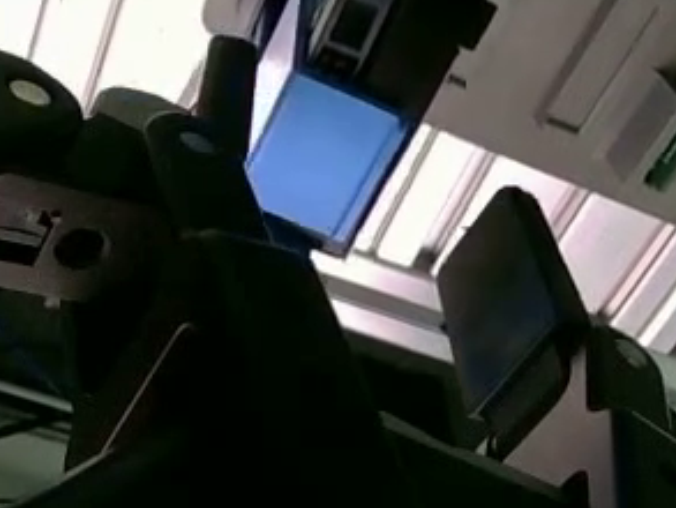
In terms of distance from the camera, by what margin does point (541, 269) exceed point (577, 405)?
Close to 23 mm.
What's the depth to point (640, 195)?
Maybe 335 mm.
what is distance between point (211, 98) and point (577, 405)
Roughly 65 mm in a straight line.
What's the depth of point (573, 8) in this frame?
I'd say 294 mm.
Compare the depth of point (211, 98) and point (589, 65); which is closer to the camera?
Point (211, 98) is closer to the camera.
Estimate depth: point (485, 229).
Somewhere near 155 mm.
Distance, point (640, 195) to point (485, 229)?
Around 200 mm, point to point.
